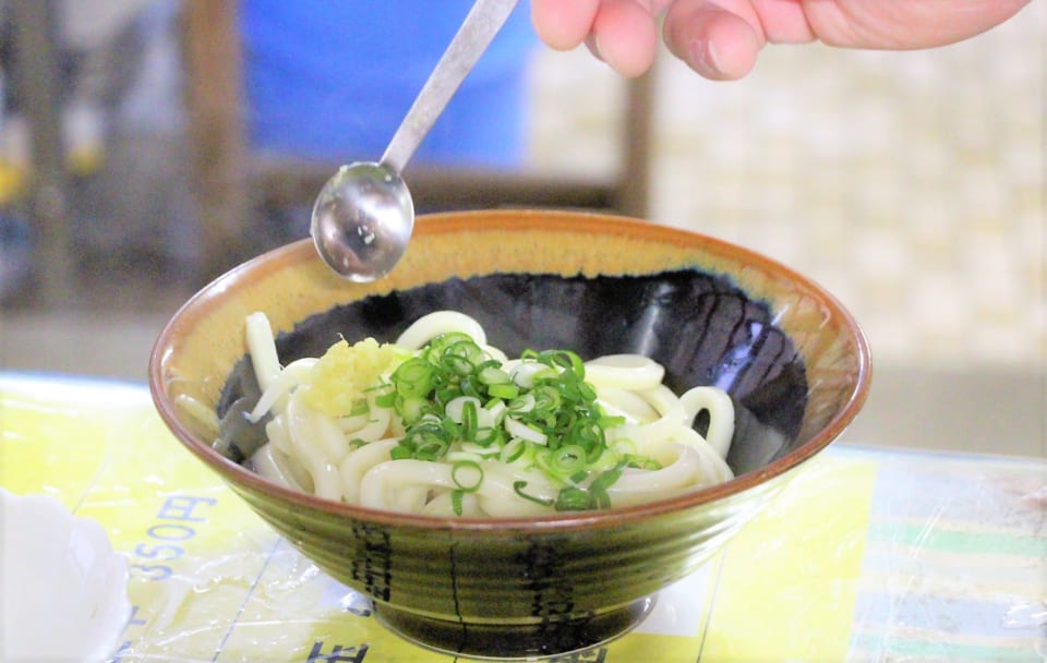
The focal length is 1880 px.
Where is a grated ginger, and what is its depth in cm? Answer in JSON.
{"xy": [349, 374], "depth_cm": 49.1}
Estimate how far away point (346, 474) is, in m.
0.485
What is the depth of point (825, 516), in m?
0.524
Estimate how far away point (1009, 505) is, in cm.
52.6
